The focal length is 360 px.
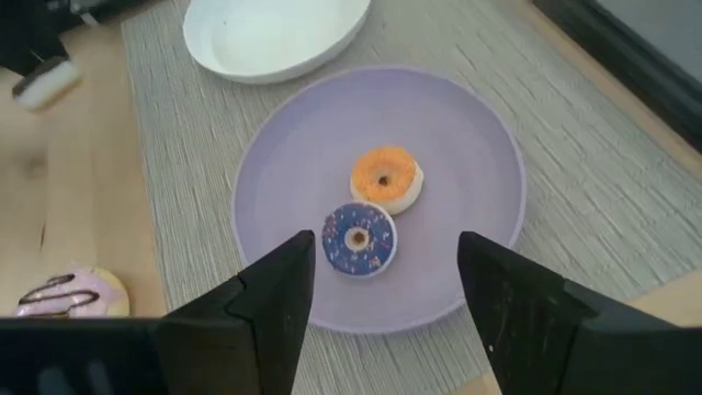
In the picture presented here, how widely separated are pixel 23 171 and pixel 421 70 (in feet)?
1.296

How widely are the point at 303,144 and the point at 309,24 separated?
0.145 metres

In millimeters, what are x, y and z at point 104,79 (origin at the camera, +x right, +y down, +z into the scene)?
(-271, -131, 390)

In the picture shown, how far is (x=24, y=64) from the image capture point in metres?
0.247

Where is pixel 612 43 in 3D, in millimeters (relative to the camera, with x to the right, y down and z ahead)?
(197, -116, 265)

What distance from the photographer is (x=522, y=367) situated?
0.243ft

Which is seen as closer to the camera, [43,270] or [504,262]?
[504,262]

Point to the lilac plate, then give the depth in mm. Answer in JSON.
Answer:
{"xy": [461, 143], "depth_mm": 259}

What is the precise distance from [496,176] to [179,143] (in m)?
0.272

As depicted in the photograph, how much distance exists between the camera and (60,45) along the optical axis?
26.1 centimetres

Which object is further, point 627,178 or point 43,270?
point 43,270

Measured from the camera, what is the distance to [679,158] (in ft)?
0.765

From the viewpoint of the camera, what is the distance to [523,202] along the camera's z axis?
215mm

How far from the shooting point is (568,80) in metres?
0.275

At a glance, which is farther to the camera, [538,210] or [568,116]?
[568,116]

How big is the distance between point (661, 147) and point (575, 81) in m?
0.075

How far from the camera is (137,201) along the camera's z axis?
1.009 ft

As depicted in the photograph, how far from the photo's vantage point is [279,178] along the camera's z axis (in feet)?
0.911
